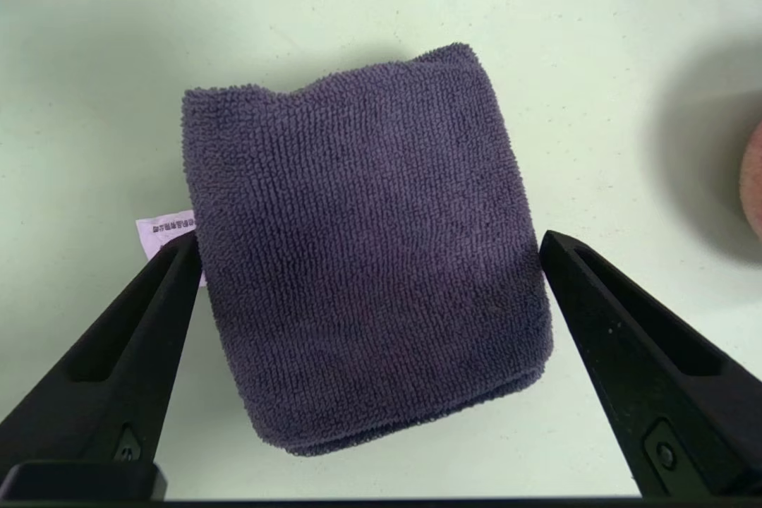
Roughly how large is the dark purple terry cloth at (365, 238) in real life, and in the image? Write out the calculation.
Real size ≈ 8.6 cm
Edges: (331, 75), (406, 426)
Size in the image = √((406 − 331)² + (426 − 75)²) = 359 px
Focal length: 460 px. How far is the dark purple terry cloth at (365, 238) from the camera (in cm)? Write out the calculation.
Distance = focal length × real size / size in the image = 460 × 8.6 / 359 = 11.0 cm
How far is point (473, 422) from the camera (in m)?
0.158
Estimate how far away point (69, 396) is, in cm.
7.0
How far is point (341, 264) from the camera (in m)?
0.105
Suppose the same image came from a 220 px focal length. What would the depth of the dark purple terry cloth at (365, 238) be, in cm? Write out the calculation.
Distance = focal length × real size / size in the image = 220 × 8.6 / 359 = 5.3 cm
